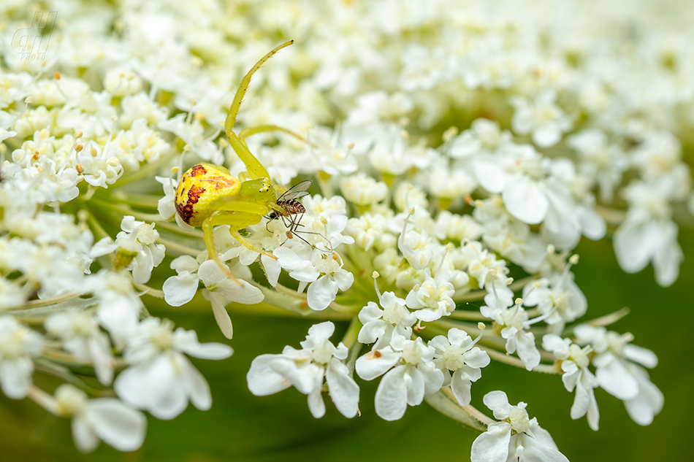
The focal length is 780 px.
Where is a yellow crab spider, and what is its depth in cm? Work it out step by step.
Location: (230, 191)
Edges: (210, 257), (280, 44)
Size in pixels = √((280 − 210)² + (257 − 44)²) = 224 px
Real size ≈ 1.4 cm
Distance = focal length × real size ÷ size in pixels = 780 × 1.4 ÷ 224 = 4.9 cm
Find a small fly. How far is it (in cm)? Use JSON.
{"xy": [292, 212], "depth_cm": 5.1}
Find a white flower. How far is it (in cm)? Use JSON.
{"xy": [166, 368], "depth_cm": 4.1}
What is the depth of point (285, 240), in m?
0.051
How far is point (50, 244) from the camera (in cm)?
4.4
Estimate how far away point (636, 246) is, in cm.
7.2
